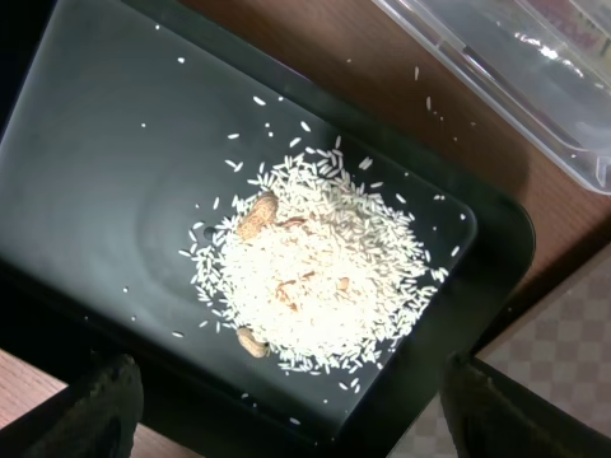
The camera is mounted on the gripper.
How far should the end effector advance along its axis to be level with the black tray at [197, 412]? 9.1 centimeters more.
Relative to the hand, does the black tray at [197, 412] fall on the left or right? Confirmed: left.
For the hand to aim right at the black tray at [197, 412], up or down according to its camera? That's a move down.
